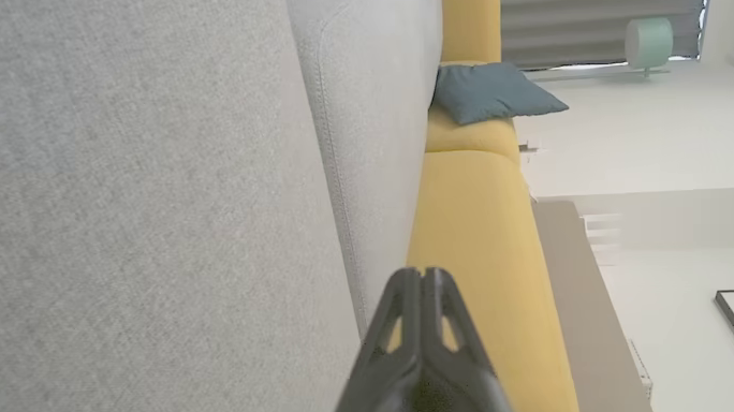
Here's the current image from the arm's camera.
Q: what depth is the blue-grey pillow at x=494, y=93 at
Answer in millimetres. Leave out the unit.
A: 1984
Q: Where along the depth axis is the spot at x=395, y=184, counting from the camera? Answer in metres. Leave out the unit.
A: 0.873
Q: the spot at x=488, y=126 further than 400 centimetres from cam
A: Nope
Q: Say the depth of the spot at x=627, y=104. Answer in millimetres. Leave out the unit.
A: 2898
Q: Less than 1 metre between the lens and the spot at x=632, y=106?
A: Nope
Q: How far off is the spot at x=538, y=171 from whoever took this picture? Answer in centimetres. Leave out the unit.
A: 227.9
